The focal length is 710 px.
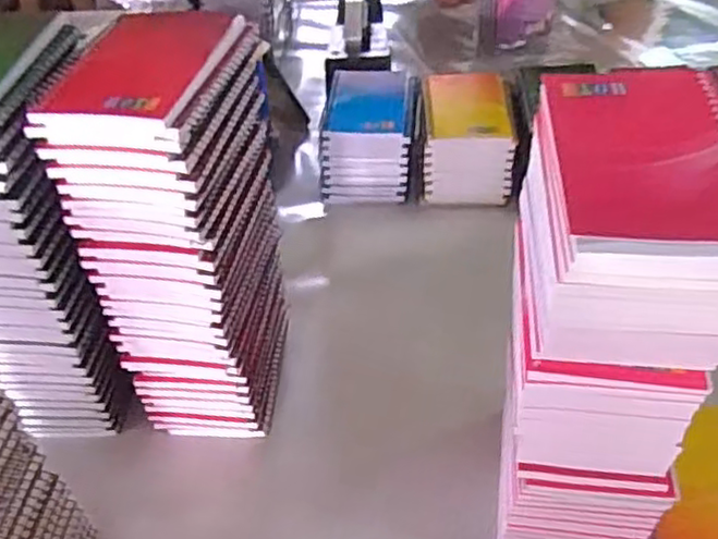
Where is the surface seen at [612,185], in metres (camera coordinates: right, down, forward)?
(0.105, -0.032, 0.315)

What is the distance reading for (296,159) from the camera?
0.86 metres

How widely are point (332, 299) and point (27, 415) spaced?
284 mm

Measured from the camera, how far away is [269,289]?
0.57 metres

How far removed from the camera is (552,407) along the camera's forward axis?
35.9 cm

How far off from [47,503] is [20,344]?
0.393 feet

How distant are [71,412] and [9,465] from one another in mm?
147

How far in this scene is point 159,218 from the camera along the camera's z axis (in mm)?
423

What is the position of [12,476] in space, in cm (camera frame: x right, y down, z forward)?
(-20.1, 12.0, 38.4)

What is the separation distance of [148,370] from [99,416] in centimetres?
6.8

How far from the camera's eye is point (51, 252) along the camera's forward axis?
0.45 m

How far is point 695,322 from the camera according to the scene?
313 millimetres

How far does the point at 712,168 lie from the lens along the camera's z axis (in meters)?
0.32

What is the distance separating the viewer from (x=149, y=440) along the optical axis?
559 mm

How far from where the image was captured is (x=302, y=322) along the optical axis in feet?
2.11

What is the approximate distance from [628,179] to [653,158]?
0.068 feet

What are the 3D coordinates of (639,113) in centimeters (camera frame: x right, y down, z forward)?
(12.9, -6.9, 35.7)
